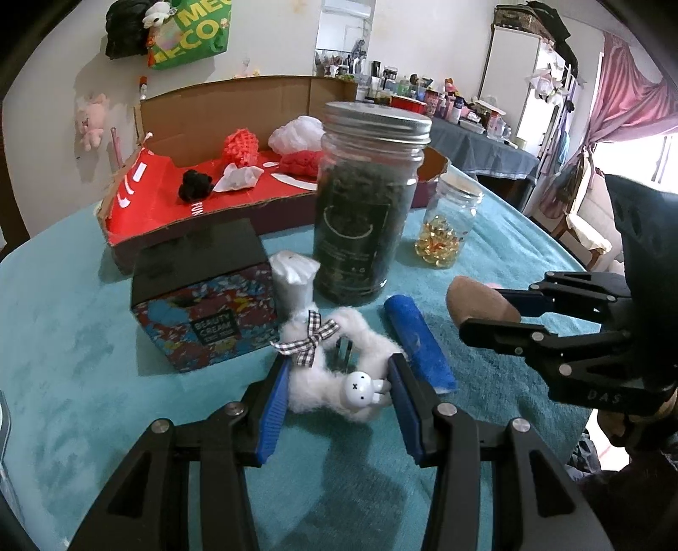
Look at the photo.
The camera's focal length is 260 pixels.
What's the difference between how far point (529, 315) is and how far the white fluffy bunny toy at (339, 382) is from the camera?
Depth difference is 3.4 cm.
What is the depth value of the patterned cream box at (204, 314)?
About 10.9 cm.
Estimate the true distance between the white fluffy bunny toy at (339, 382) and the patterned cream box at (204, 314).
Roughly 6.9 cm.
So which is further, point (164, 273) or point (185, 402)?
That's point (185, 402).
